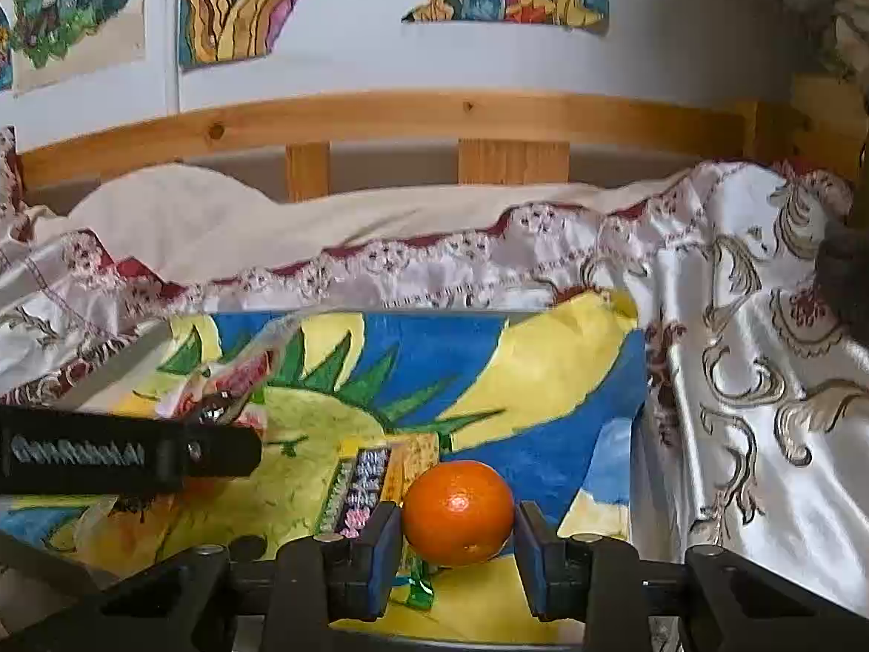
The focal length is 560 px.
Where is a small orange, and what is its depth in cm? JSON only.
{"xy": [459, 513], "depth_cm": 13.6}
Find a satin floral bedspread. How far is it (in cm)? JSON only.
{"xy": [785, 435], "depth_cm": 25.8}
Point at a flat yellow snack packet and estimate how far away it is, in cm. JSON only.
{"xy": [370, 479], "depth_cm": 24.5}
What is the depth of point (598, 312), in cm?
33.5
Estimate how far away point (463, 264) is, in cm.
45.9
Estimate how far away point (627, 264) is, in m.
0.422
